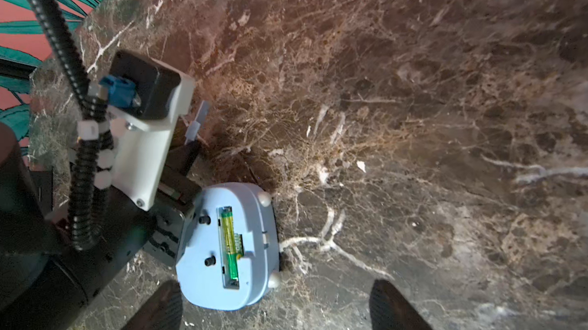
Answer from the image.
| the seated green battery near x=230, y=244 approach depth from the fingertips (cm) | 8.8 |
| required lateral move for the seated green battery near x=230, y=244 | left |
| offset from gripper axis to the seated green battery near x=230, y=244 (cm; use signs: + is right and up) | [-3.3, -7.2] |
